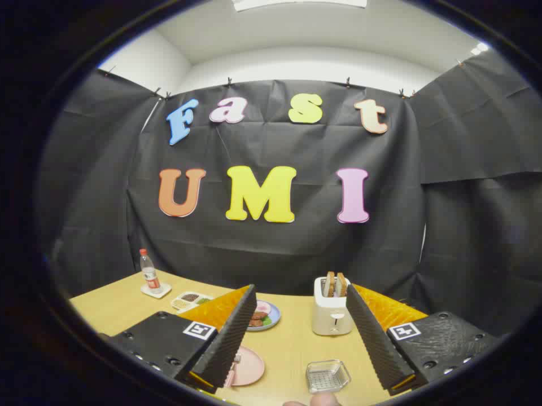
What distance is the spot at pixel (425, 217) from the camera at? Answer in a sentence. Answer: The estimated depth of the spot at pixel (425, 217) from the camera is 0.699 m.
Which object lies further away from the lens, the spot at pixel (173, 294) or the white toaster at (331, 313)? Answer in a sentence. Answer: Of the spot at pixel (173, 294) and the white toaster at (331, 313), the more distant from the viewpoint is the spot at pixel (173, 294).
